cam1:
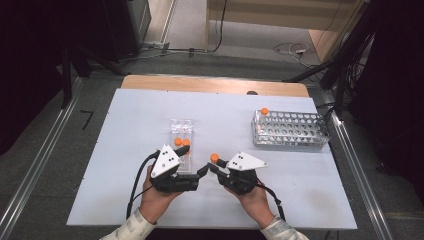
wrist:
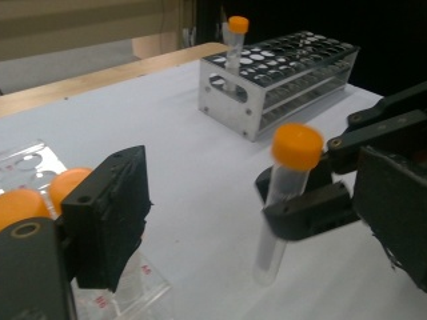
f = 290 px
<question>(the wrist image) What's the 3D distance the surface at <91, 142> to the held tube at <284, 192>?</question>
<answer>0.27 m</answer>
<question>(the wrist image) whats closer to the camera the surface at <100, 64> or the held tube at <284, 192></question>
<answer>the held tube at <284, 192></answer>
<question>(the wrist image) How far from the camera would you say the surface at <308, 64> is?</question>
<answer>0.37 m</answer>
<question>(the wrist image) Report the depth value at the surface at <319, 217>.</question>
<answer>0.13 m</answer>
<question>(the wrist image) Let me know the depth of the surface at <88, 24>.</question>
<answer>1.46 m</answer>
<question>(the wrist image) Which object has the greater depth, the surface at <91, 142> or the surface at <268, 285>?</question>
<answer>the surface at <91, 142></answer>
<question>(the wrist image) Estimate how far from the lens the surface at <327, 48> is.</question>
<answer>0.43 m</answer>
